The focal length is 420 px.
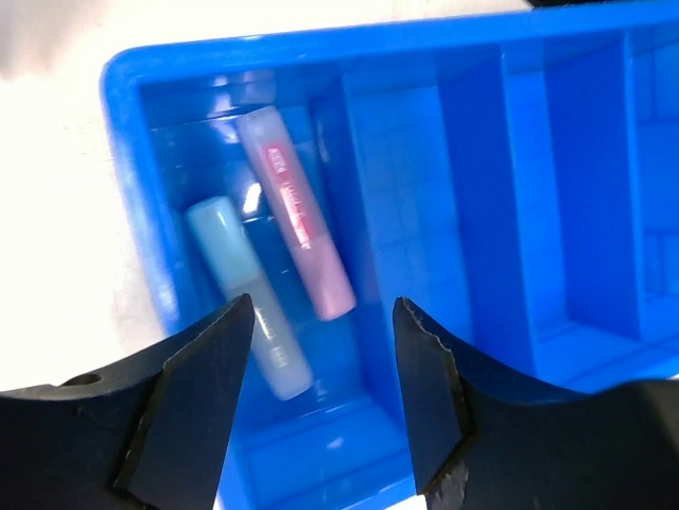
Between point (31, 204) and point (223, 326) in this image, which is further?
point (31, 204)

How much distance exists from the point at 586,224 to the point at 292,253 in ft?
0.62

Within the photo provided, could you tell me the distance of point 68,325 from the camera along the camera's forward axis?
0.21 m

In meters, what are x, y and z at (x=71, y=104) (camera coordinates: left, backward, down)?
(0.130, -0.200, -0.076)

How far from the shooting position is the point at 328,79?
0.18 meters

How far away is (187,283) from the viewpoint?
148mm

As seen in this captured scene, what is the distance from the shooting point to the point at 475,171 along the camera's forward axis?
236 millimetres

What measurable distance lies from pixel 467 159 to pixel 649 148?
152 millimetres

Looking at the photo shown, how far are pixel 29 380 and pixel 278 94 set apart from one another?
18.9 cm

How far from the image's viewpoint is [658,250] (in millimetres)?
303

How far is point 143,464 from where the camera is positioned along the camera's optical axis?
0.07m

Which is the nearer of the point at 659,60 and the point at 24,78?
the point at 24,78

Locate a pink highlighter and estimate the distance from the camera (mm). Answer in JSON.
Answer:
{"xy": [297, 228], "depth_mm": 215}

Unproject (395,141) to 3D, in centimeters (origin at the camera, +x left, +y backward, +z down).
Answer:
(-3.3, -24.8, -7.1)

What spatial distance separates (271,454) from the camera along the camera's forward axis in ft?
0.72

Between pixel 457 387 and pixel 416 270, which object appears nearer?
pixel 457 387

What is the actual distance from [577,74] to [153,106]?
9.21 inches

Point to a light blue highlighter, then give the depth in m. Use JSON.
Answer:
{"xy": [225, 240], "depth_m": 0.203}

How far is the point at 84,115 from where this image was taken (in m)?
0.20
